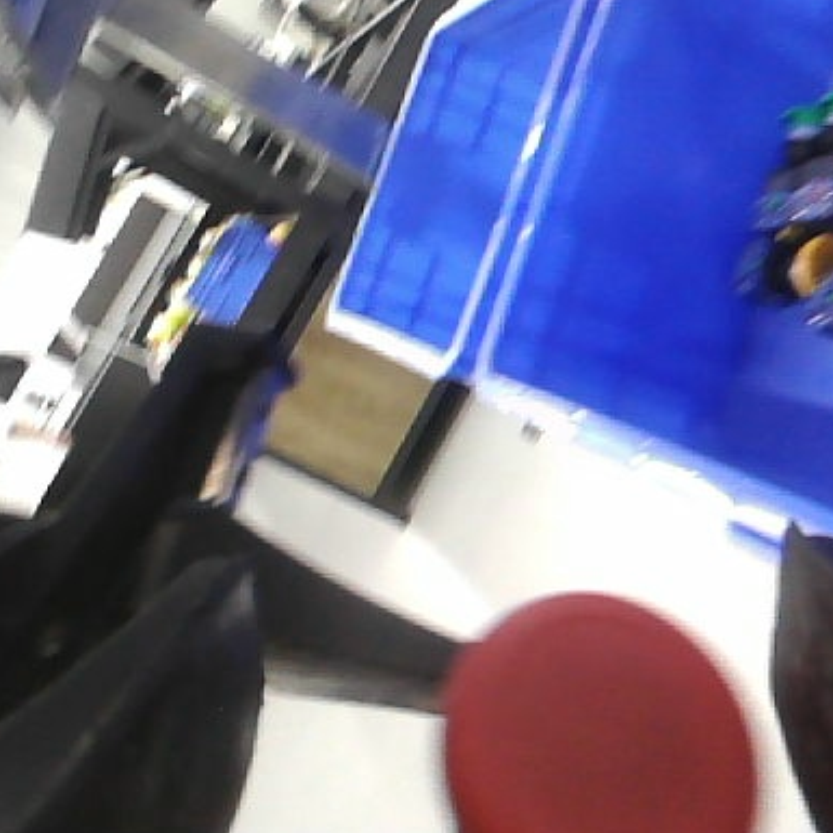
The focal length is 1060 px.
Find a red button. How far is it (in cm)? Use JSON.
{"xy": [598, 738], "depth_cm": 13.0}
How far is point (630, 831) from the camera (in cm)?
12.4
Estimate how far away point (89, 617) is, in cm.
18.6
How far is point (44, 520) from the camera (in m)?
0.19
